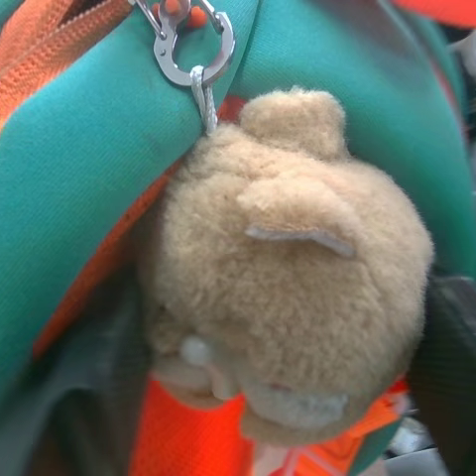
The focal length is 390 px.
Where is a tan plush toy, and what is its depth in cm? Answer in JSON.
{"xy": [293, 288], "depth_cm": 6.4}
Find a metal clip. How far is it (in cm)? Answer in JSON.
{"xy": [193, 50], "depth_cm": 7.4}
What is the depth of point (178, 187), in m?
0.072
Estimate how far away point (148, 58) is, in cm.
7.1
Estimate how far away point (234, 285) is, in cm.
6.5
